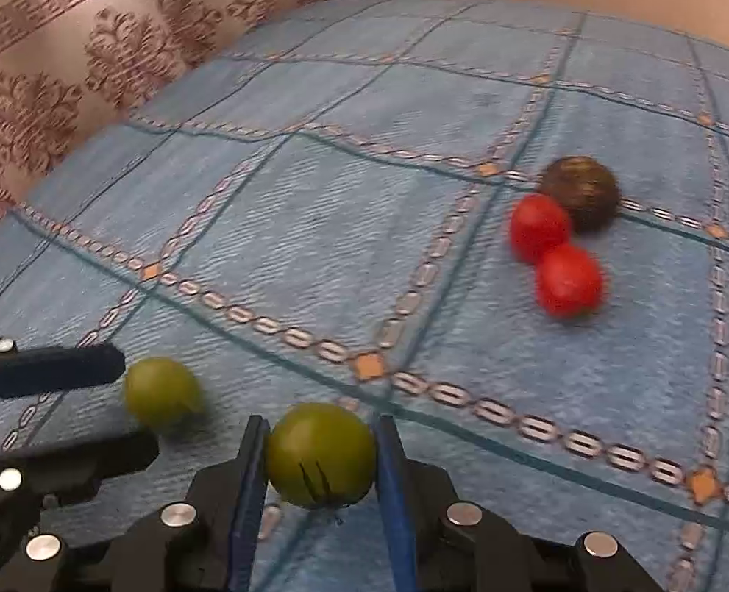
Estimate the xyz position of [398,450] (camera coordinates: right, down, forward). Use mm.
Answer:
(9, 37, 105)

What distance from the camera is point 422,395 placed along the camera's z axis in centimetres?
14.8

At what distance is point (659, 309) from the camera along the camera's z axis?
15.1 cm

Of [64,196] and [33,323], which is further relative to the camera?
[64,196]

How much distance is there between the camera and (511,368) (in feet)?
0.487

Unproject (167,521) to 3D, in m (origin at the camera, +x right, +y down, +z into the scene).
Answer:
(-0.035, 0.041, 0.069)

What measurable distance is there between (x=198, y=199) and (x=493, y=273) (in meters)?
0.167

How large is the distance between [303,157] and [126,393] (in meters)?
0.164

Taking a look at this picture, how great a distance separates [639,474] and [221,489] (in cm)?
12.1

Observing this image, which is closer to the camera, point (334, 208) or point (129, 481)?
point (129, 481)

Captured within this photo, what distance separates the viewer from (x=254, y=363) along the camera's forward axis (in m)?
0.168

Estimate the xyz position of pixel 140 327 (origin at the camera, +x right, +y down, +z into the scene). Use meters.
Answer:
(-0.101, 0.014, 0.187)

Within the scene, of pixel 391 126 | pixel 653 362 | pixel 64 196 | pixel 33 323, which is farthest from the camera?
pixel 64 196

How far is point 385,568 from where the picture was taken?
0.112 metres

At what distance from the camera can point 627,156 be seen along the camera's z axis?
0.706 ft

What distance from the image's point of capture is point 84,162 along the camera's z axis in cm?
32.1

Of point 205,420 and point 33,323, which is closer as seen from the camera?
point 205,420

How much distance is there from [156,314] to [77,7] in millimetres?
383

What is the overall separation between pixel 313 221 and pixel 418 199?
0.052m

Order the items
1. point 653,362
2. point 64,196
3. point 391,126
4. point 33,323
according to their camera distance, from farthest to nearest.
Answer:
point 64,196 → point 391,126 → point 33,323 → point 653,362

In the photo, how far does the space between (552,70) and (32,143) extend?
0.509m

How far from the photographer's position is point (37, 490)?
0.092 meters

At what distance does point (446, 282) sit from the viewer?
0.587ft
